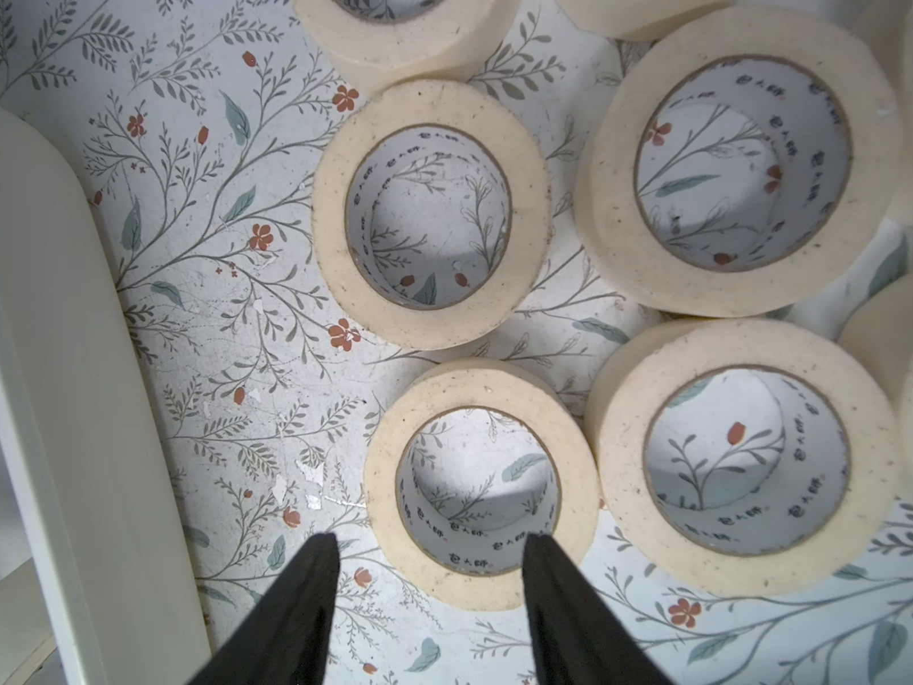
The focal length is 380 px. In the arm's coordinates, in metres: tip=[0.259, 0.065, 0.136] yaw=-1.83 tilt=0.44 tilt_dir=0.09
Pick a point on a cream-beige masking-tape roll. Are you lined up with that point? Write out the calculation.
Cream-beige masking-tape roll: pixel (479, 472)
Where the gripper would land: (472, 417)
Offset right in the image ≈ 0.005 m
Offset up in the image ≈ -0.031 m
Image right, in the arm's axes = (cos(yaw), sin(yaw)) = (cos(-1.83), sin(-1.83)) = (-0.256, -0.967)
Image up, in the arm's axes = (-sin(yaw), cos(yaw)) = (0.967, -0.256)
Move = offset right × image right + offset up × image up = 0.005 × (-0.256, -0.967) + (-0.031) × (0.967, -0.256) = (-0.031, 0.003) m
Target = tip + move = (0.259, 0.065) + (-0.031, 0.003) = (0.228, 0.068) m
Length of the move = √((-0.031)² + 0.003²) = 0.031 m
Lined up (within 0.02 m)? 0.031 ≥ 0.02, so no
